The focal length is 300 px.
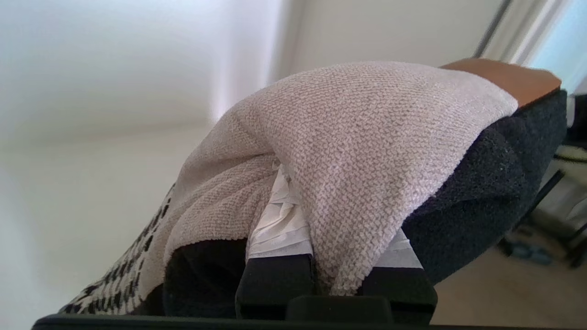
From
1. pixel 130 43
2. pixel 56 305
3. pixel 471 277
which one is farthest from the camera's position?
pixel 471 277

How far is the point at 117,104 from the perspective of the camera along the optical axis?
0.612 metres

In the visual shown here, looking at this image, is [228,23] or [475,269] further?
[475,269]

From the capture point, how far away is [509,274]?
4.820 ft

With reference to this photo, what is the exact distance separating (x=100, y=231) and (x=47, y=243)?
0.069 meters

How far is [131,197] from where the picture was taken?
574 mm

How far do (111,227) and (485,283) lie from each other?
1548 millimetres

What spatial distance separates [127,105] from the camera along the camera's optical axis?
62.4 cm

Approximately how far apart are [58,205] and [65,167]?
110 millimetres

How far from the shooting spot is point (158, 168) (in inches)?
25.69

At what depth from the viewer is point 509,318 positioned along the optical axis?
1261 mm

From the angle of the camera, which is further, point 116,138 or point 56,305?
point 116,138

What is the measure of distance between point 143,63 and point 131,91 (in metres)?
0.065

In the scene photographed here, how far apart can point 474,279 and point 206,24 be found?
151.0 centimetres

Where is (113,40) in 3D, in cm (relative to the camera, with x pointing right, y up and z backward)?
(-33.4, 24.0, -54.9)

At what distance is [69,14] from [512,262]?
199.7 centimetres

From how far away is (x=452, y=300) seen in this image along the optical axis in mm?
1238

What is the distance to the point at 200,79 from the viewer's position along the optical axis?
0.693m

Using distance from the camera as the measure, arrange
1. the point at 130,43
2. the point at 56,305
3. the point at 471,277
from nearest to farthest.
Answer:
1. the point at 56,305
2. the point at 130,43
3. the point at 471,277

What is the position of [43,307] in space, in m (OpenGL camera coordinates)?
(-0.322, -0.178, -0.381)

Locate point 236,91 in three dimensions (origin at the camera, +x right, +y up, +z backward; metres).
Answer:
(-0.145, 0.196, -0.753)

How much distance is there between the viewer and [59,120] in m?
0.564

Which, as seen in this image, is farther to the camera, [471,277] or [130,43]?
[471,277]
